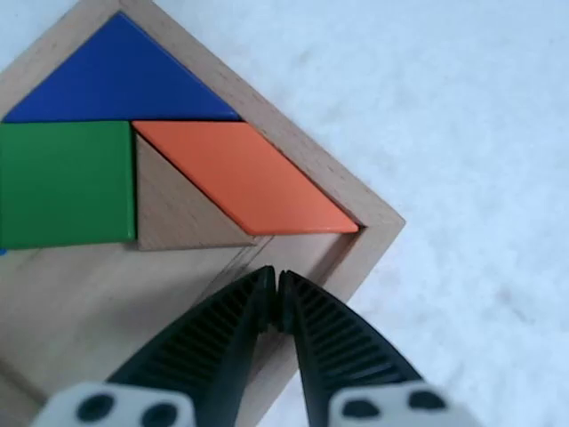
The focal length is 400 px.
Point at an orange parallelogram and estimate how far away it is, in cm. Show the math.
Position in the image: (245, 179)
Opposite edges: (218, 204), (272, 147)
Span in pixels = sqrt((272 - 218)^2 + (204 - 147)^2) = 79 px
Physical span ≈ 2.4 cm
Distance from the camera = focal length * physical span / span in pixels = 400 * 2.4 / 79 = 12.2 cm
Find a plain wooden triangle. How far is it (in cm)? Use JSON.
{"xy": [172, 218], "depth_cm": 11.5}
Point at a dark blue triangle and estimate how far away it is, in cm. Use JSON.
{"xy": [116, 75], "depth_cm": 11.5}
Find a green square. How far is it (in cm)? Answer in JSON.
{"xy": [61, 182], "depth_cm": 10.9}
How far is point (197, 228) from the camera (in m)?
0.12
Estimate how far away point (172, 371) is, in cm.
8.2
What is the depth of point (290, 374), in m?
0.12
